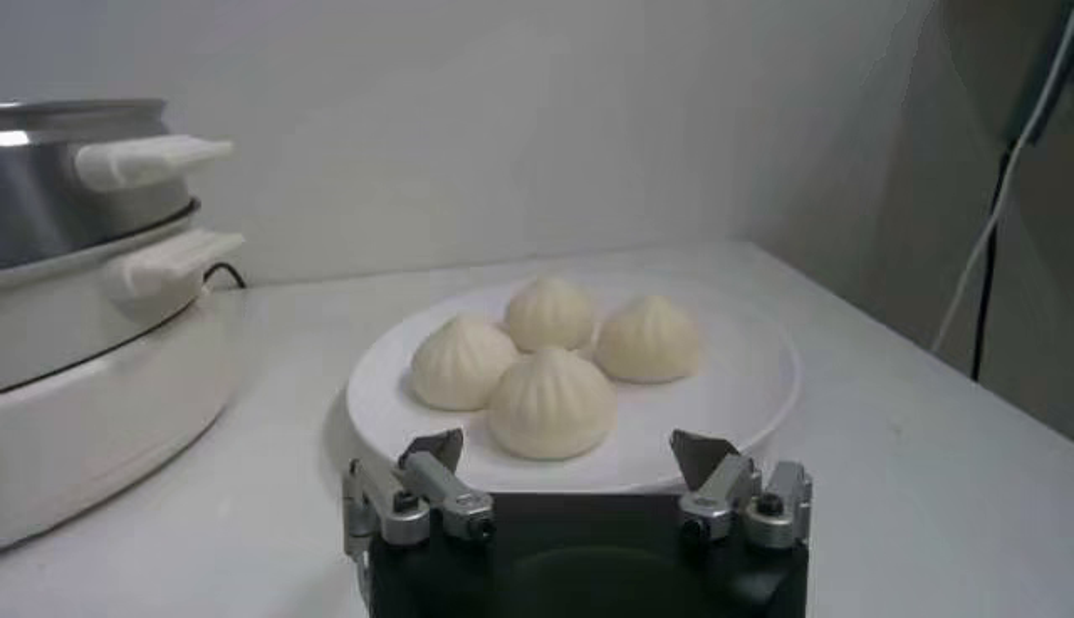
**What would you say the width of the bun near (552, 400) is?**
7.2 centimetres

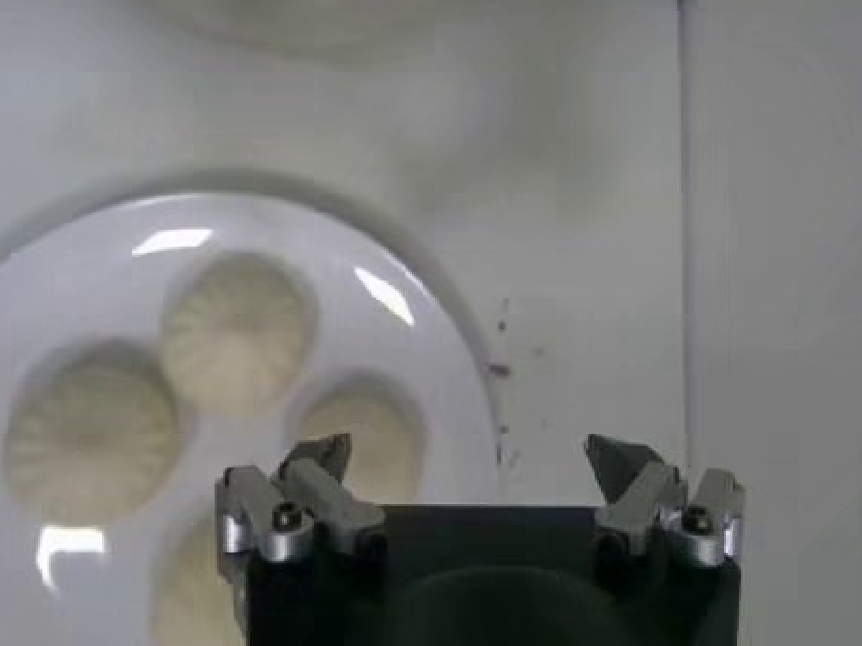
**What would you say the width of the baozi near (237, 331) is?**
7.8 centimetres

